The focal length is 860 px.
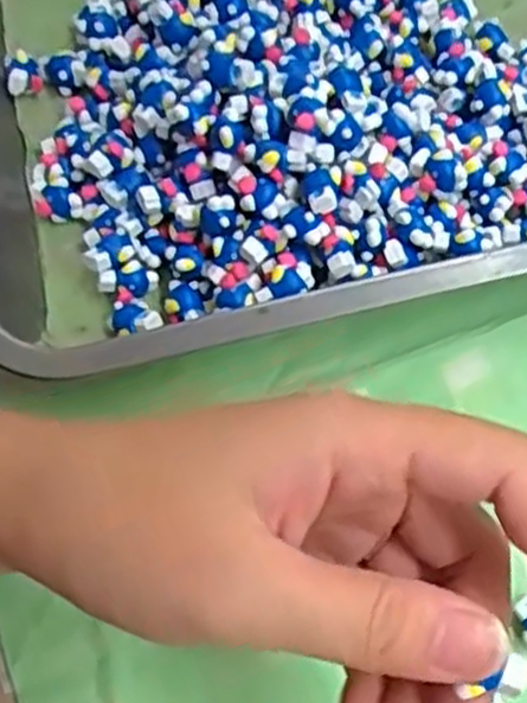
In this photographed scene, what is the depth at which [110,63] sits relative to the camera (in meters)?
0.376

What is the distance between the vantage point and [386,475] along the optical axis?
18.1 centimetres

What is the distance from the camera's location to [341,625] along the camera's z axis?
17.3 centimetres

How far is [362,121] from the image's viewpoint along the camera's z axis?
1.066 feet

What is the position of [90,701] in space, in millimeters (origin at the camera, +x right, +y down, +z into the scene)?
(-58, 118, 290)

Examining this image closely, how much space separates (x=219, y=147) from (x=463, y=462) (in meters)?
0.184

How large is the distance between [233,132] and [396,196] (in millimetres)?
64

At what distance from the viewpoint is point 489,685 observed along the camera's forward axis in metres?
0.182

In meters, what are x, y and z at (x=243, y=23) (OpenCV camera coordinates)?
(-0.007, -0.130, 0.353)

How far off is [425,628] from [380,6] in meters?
0.298

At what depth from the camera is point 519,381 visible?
0.323m

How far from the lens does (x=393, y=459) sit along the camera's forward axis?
0.589 ft

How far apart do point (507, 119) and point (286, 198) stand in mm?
102

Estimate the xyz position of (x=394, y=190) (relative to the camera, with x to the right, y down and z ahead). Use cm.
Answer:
(5.0, -6.0, 32.5)

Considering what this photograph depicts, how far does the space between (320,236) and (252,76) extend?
0.069 metres

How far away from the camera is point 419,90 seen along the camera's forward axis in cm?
35.3

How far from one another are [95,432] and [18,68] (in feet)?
0.768

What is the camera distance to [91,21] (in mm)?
385
